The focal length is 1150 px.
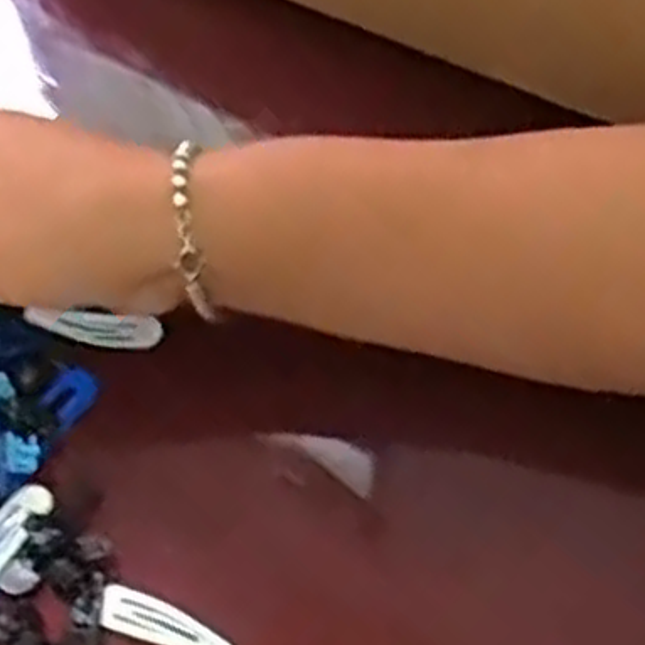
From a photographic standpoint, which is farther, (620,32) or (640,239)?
(620,32)

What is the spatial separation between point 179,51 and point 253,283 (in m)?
0.211

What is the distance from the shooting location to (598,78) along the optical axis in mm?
421

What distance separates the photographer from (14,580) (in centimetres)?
36.5

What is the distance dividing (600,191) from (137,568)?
18.9 cm

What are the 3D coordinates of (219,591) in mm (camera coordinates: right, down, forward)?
(-33, 87, 367)

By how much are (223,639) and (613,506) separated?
0.141m

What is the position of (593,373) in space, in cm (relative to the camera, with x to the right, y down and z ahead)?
(8.8, 1.7, 37.2)

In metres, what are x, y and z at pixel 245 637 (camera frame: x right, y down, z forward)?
(-0.025, 0.100, 0.361)

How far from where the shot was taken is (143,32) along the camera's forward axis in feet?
1.791

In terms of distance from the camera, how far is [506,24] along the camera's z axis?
1.387ft

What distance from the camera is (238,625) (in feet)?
1.190

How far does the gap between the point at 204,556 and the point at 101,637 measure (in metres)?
0.041

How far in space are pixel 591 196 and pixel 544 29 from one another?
0.316 ft

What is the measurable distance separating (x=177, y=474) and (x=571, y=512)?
0.137 meters

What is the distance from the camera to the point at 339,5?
0.464 meters

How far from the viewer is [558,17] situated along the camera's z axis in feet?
1.335

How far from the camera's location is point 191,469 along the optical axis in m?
0.397

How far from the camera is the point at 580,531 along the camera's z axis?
38.7 centimetres
